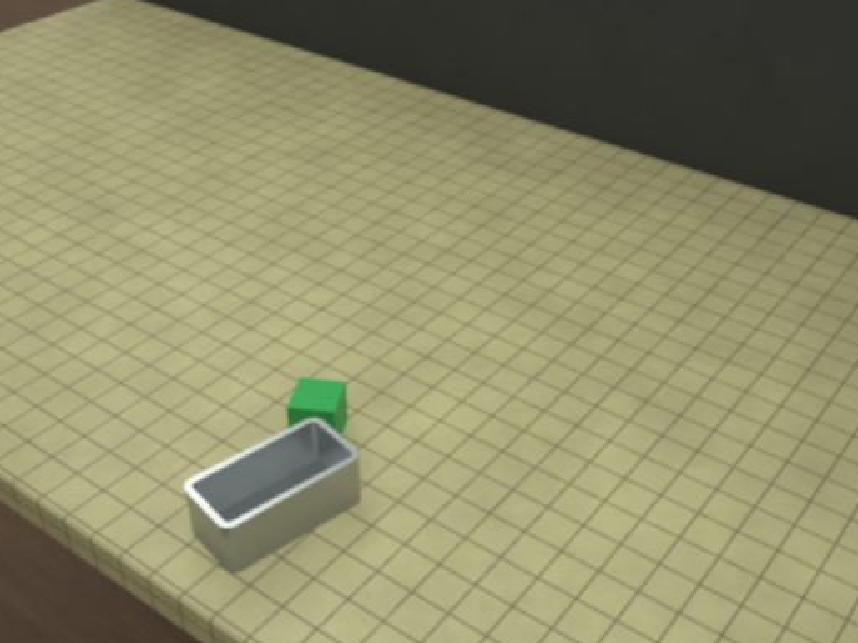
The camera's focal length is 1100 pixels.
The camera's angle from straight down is 55 degrees.
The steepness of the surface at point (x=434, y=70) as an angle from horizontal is 90 degrees.
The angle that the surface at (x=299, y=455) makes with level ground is 90 degrees.
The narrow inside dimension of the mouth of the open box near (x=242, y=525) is 4 cm.
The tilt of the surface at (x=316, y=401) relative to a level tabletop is 2 degrees.
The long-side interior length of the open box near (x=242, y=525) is 9 cm.
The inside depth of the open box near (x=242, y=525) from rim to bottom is 3 cm.
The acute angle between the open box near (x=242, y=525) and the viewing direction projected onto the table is 50 degrees.
